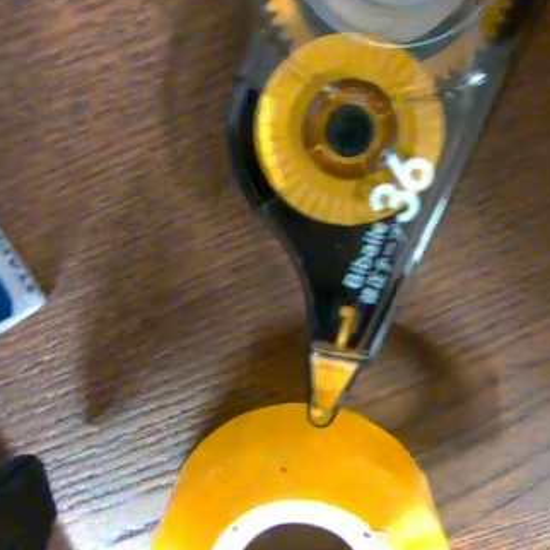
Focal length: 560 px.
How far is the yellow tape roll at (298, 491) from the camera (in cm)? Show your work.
Real span ≈ 4.5 cm
Edge pixels: (173, 497), (431, 497)
Span in the image = 431 − 173 = 258 px
Depth = focal length × real span / span in the image = 560 × 4.5 / 258 = 9.8 cm
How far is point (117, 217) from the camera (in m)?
0.101
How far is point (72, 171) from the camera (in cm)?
9.9
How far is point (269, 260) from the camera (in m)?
0.103
